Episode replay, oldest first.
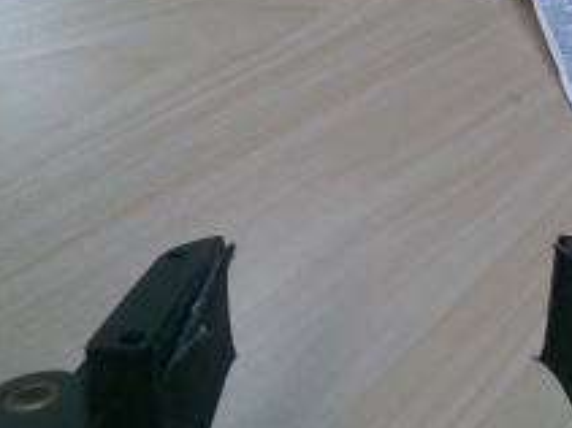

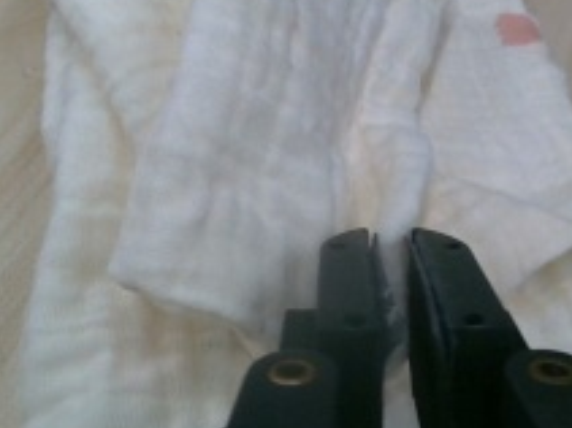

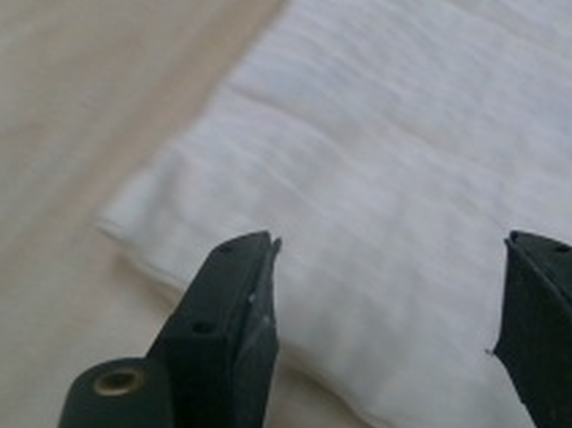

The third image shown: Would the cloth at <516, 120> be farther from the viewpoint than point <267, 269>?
yes
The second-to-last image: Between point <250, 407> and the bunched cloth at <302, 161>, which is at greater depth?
the bunched cloth at <302, 161>
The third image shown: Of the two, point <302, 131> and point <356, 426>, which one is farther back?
point <302, 131>
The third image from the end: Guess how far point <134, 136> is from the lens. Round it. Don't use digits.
twenty centimetres
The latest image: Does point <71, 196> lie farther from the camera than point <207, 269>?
yes
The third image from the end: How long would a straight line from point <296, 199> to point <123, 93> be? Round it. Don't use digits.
seven centimetres
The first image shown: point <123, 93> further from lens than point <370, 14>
no
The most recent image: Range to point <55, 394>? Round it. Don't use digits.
thirteen centimetres
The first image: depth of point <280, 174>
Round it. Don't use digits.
twenty centimetres
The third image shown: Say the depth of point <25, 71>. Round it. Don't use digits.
seventeen centimetres
